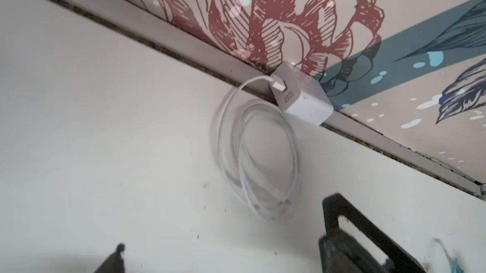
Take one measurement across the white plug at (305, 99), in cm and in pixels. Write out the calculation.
Actual size ≈ 6.8 cm
Edges: (272, 79), (330, 115)
Size in the image = √((330 - 272)² + (115 - 79)²) = 68 px
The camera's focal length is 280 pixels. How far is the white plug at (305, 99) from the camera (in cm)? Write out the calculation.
Depth = focal length · actual size / size in the image = 280 · 6.8 / 68 = 28.0 cm
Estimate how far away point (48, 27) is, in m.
0.168
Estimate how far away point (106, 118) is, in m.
0.178
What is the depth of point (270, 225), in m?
0.239
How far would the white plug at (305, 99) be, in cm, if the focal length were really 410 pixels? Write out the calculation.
Depth = focal length · actual size / size in the image = 410 · 6.8 / 68 = 41.0 cm
